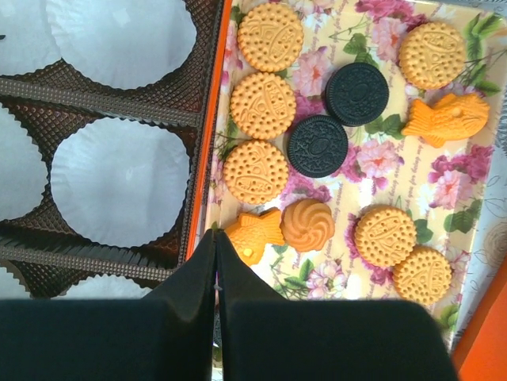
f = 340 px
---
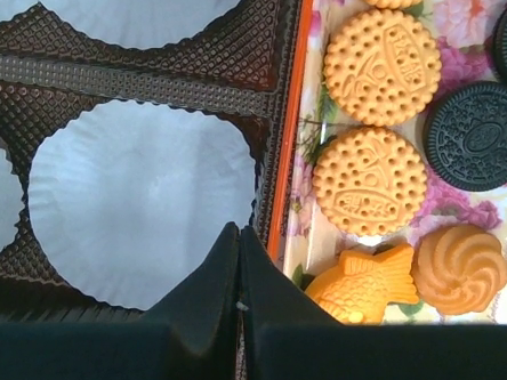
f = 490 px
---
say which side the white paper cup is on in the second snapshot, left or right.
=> left
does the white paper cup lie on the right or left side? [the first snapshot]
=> left
